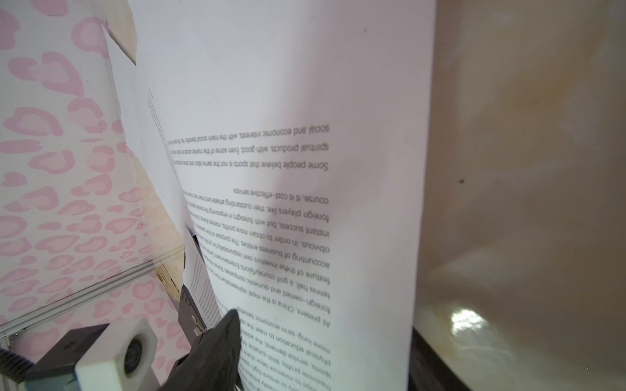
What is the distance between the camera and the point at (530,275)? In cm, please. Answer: Approx. 6.9 cm.
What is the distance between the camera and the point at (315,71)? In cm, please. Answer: Approx. 8.3 cm.
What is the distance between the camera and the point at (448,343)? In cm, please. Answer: Approx. 9.5 cm.
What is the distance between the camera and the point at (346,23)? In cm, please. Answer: Approx. 7.6 cm.
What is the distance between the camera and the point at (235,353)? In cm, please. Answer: Approx. 8.8 cm.
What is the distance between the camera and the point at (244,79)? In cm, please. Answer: Approx. 10.5 cm.
